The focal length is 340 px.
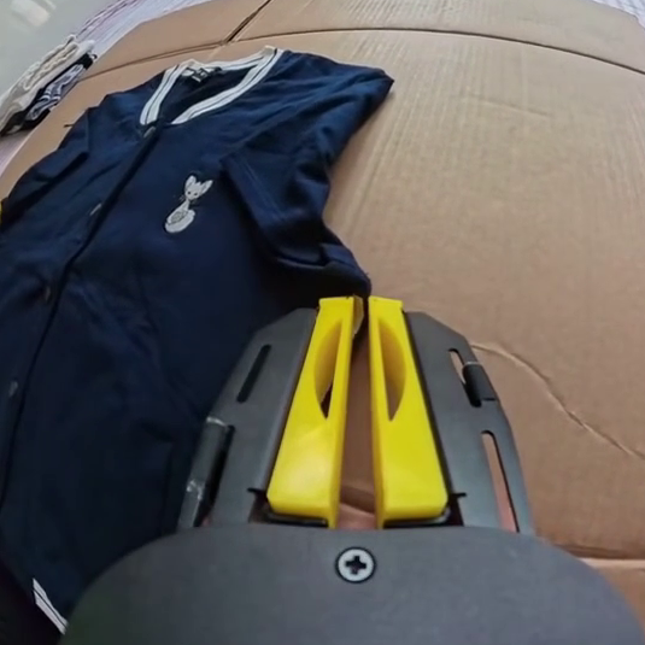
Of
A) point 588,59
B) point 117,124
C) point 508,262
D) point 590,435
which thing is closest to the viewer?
point 590,435

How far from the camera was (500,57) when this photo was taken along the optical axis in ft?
1.19

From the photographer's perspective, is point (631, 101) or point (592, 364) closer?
point (592, 364)

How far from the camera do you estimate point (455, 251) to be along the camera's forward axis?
281mm

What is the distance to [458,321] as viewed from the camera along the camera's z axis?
260 millimetres

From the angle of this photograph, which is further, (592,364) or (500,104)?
(500,104)

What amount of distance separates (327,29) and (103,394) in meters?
0.71

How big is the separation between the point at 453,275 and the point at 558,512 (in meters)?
0.21

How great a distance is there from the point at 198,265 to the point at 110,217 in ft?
0.64

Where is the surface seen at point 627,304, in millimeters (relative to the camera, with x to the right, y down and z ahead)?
(266, -12, 216)

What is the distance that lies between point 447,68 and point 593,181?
273mm

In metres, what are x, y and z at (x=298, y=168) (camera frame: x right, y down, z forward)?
(-0.028, -0.164, 0.335)

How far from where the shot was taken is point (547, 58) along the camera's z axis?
1.122 ft

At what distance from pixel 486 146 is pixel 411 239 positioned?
15.4cm

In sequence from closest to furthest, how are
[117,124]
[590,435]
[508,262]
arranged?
[590,435] < [508,262] < [117,124]

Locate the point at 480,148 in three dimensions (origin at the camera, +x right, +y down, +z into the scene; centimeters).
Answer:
(17.2, -19.1, 31.2)

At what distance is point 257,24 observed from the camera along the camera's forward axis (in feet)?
1.93

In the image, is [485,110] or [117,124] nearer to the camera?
[485,110]

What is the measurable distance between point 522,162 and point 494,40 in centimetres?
31.3

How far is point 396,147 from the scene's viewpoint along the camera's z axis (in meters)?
0.34

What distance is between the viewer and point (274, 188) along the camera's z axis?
1.099ft

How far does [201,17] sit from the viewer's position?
2.362ft

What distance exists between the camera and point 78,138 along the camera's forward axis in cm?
55.9
